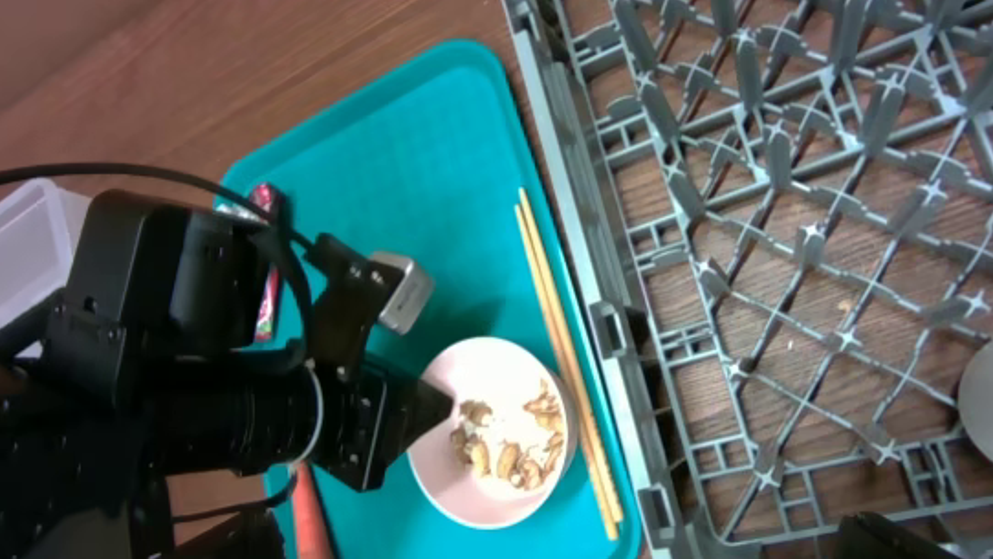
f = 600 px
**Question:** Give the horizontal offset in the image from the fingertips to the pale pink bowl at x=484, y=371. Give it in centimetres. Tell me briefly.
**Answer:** I'd say 5.3 centimeters to the left.

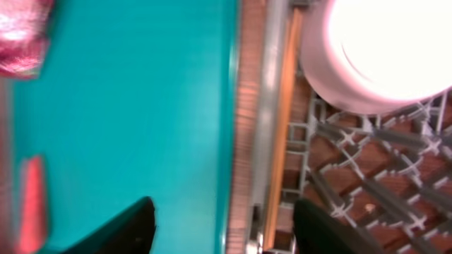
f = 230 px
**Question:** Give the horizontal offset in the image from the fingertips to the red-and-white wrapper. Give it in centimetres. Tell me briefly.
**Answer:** I'd say 23.5 centimeters to the left.

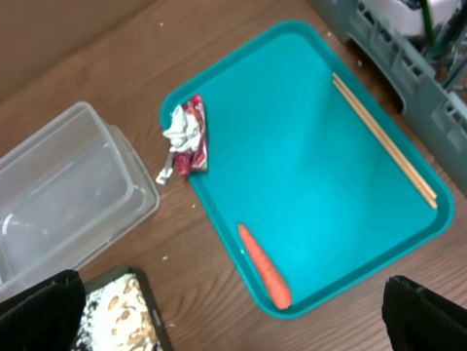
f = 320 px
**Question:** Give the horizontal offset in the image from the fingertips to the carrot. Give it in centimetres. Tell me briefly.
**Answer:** I'd say 5.8 centimeters to the right.

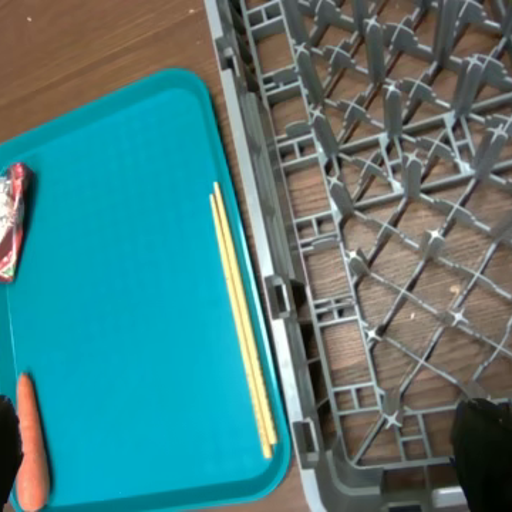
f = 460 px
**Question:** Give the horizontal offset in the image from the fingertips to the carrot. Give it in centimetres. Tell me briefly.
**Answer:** I'd say 19.8 centimeters to the left.

